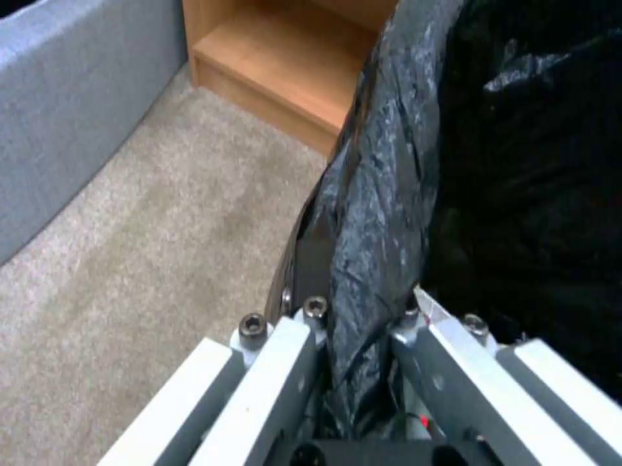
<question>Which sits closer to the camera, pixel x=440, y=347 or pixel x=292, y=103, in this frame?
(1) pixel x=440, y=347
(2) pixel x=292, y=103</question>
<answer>(1)</answer>
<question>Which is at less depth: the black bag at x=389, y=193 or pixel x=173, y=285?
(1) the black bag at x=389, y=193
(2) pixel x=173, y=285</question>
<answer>(1)</answer>
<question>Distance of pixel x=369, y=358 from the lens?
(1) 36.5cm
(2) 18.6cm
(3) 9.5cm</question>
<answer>(3)</answer>
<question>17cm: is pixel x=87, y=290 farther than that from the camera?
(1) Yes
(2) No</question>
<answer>(1)</answer>
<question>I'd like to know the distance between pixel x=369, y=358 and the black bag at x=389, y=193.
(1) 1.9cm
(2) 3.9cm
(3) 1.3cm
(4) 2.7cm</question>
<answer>(2)</answer>
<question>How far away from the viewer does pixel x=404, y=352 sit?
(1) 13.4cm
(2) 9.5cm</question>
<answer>(2)</answer>
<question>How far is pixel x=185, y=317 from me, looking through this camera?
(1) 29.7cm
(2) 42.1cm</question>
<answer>(2)</answer>
